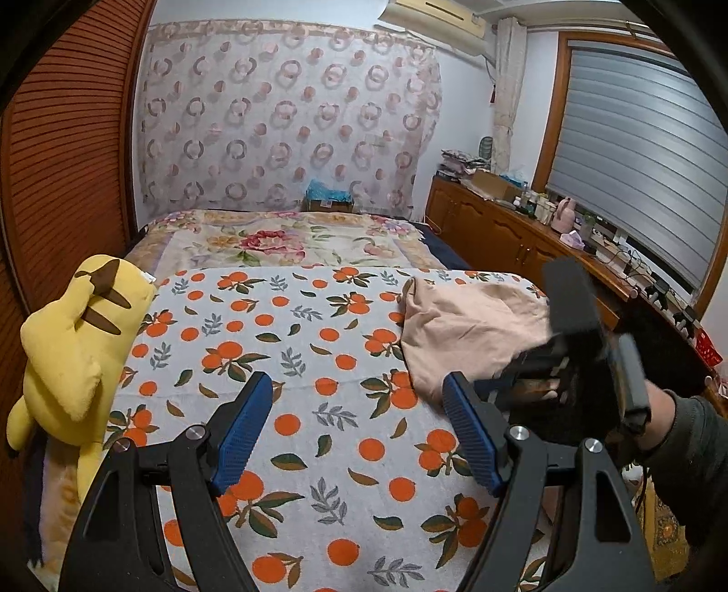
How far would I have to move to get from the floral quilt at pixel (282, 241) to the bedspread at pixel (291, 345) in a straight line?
88.4 cm.
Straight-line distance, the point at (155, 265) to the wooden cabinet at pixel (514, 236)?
174.5 cm.
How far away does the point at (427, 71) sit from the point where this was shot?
153.5 cm.
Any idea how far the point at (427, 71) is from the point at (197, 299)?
227.8 cm.
